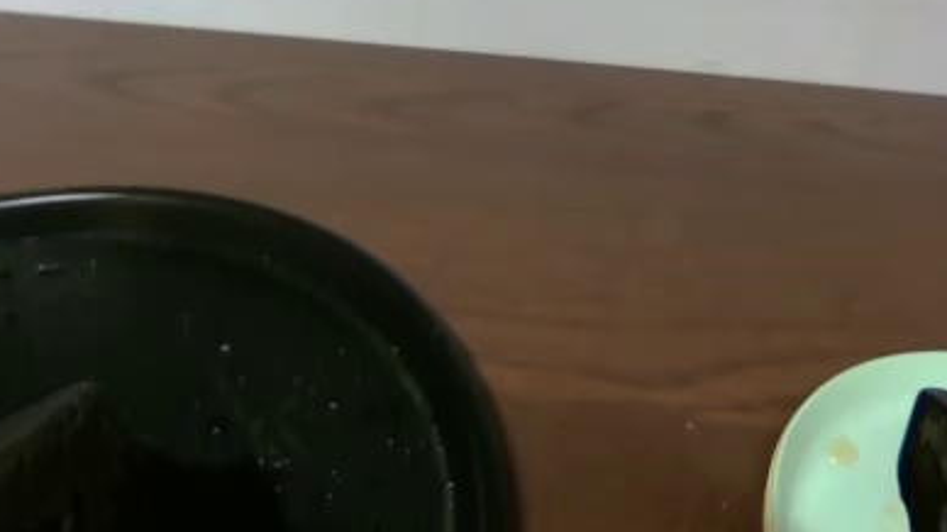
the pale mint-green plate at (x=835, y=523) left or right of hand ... right
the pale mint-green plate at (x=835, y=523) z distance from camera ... 0.271 meters
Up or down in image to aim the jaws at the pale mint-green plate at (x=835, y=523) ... down
